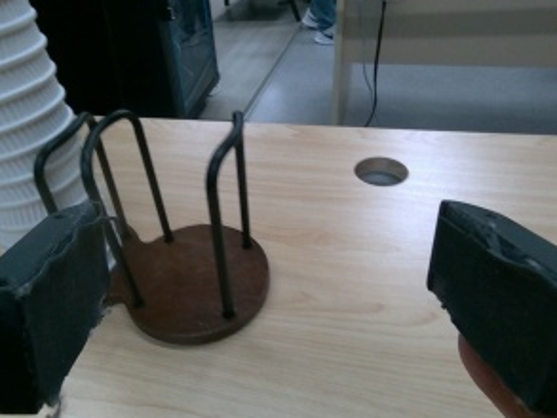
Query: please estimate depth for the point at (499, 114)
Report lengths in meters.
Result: Around 1.82 meters.
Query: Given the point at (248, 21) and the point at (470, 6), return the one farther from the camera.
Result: The point at (248, 21).
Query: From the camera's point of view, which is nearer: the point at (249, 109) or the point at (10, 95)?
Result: The point at (10, 95).
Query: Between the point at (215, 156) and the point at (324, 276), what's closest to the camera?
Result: The point at (215, 156).
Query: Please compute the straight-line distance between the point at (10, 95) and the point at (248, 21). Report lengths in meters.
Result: Around 3.27 meters.
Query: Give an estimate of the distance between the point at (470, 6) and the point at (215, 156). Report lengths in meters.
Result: Around 1.40 meters.
